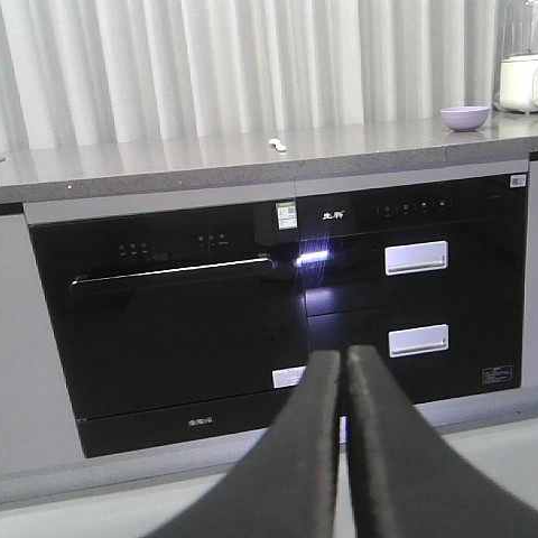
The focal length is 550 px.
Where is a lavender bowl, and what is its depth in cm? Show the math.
Position in the image: (460, 118)
Endpoints: (443, 119), (487, 117)
Apparent size = √((487 − 443)² + (119 − 117)²) = 44 px
Actual size ≈ 11.2 cm
Depth = focal length × actual size / apparent size = 550 × 11.2 / 44 = 140.0 cm
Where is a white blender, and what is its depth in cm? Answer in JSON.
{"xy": [537, 72], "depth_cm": 171.4}
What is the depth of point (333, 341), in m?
1.421
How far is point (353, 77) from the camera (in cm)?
183.5
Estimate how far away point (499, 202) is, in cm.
138.3
